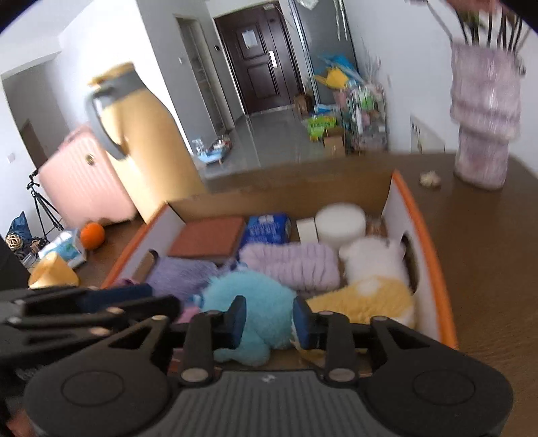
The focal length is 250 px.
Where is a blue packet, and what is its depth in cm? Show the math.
Location: (267, 228)
Endpoints: (243, 232), (290, 227)
Size in the image = √((290 − 243)² + (232 − 227)²) = 47 px
Physical size ≈ 5.9 cm
Distance from the camera = focal length × physical size / size in the image = 250 × 5.9 / 47 = 31.4 cm
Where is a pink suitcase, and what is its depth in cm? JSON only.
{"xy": [84, 178], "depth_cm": 42.2}
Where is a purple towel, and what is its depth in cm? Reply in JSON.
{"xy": [182, 275], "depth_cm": 26.1}
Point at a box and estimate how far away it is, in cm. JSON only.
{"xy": [434, 275], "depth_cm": 15.3}
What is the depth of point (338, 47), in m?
1.98
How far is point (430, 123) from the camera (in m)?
0.87
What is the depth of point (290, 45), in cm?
322.1
